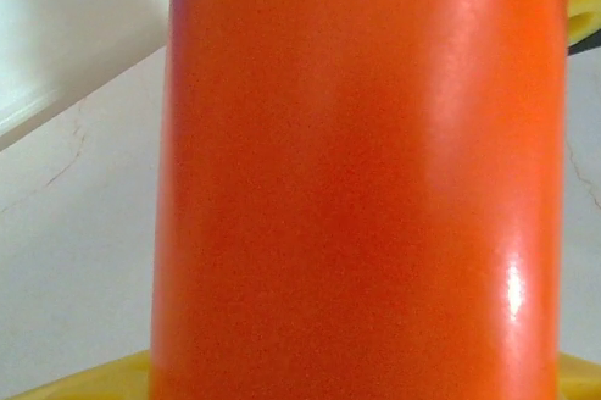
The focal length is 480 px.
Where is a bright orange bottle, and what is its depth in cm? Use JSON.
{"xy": [359, 229], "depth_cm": 5.3}
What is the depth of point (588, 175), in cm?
37.5
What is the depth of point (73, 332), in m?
0.30
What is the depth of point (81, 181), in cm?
38.2
